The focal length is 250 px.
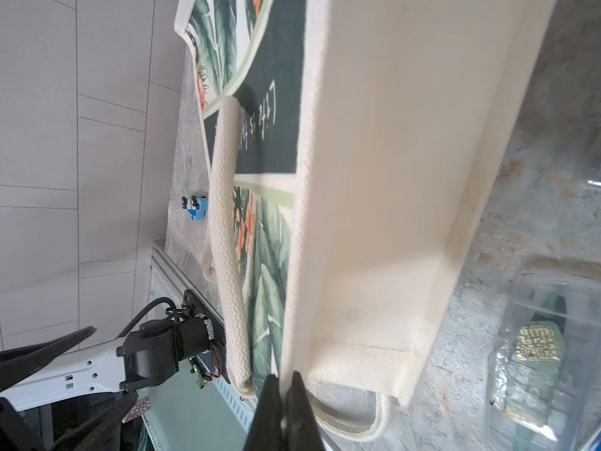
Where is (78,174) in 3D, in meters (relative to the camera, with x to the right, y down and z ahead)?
(-0.472, -0.101, 0.504)

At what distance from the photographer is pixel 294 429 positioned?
0.213 feet

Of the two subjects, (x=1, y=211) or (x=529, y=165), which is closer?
(x=529, y=165)

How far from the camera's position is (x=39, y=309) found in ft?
1.709

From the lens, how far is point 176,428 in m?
0.614

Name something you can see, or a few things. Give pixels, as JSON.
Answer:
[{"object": "canvas bag", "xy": [399, 195]}]

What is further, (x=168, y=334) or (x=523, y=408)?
(x=168, y=334)

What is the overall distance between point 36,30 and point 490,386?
773mm

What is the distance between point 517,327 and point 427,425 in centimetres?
12.0

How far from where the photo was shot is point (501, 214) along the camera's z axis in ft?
0.685

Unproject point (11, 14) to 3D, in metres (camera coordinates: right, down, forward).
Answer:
(-0.471, -0.320, 0.389)

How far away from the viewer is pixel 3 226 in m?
0.443

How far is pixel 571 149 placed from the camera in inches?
7.32

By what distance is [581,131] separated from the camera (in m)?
0.183

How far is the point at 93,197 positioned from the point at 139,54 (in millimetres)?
304

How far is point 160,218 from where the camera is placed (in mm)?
654

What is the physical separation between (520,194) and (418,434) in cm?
22.1

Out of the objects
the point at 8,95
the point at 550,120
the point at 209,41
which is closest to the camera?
the point at 209,41
